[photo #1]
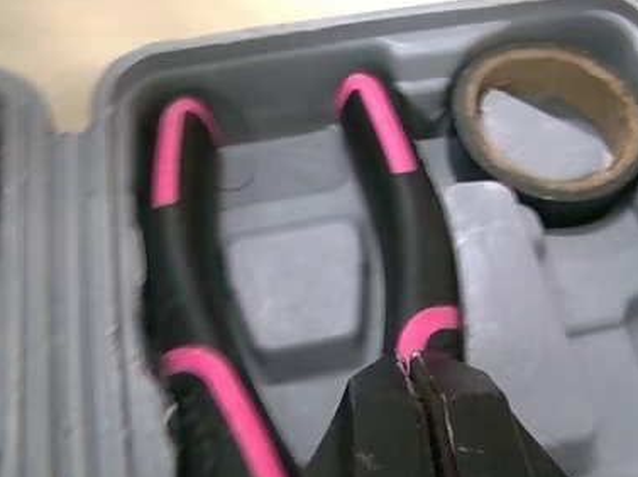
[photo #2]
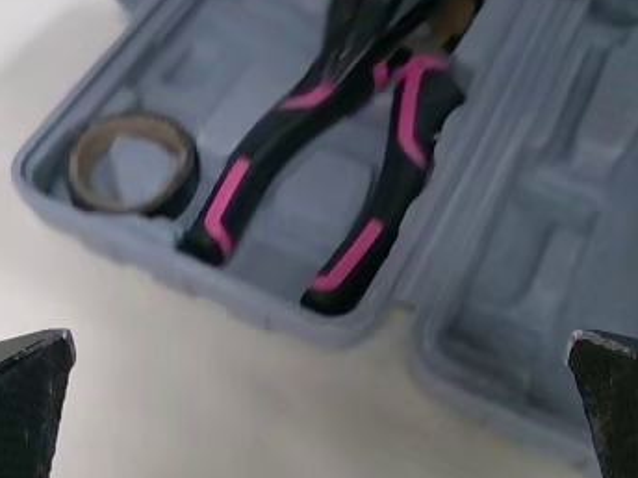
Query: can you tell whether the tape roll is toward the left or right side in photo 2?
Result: left
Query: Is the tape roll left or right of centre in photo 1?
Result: right
